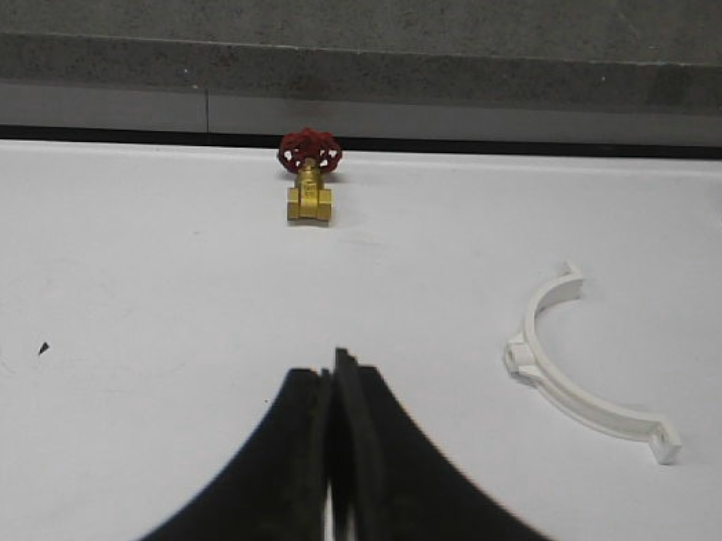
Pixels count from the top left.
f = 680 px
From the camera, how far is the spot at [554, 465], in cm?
Around 38.9 centimeters
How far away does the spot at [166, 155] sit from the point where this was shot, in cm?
Around 57.1 centimeters
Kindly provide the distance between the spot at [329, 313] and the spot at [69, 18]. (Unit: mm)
Around 305 millimeters
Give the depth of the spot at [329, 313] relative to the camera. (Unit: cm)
Around 45.8 centimeters
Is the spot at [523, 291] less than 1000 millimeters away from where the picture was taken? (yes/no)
Yes
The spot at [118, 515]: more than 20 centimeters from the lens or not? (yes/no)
Yes
